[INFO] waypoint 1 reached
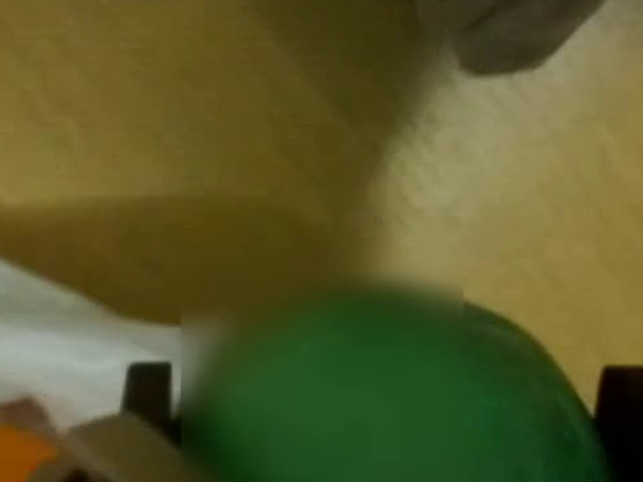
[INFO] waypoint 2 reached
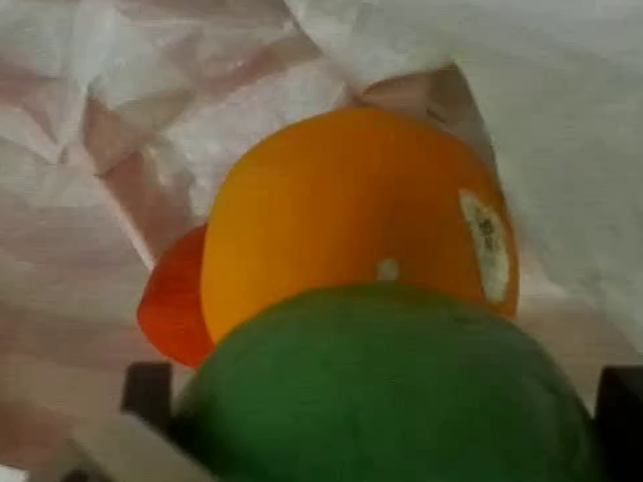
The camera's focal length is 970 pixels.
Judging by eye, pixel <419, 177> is 185 mm from the camera.
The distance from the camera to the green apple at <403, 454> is 127 mm.
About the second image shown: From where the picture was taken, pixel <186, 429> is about 137 mm away.
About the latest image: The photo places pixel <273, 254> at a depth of 178 mm.
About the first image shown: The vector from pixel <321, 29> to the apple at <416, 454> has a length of 136 mm.
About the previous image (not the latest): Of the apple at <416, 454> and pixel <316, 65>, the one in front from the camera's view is the apple at <416, 454>.
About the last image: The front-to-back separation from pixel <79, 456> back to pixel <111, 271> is 145 mm.
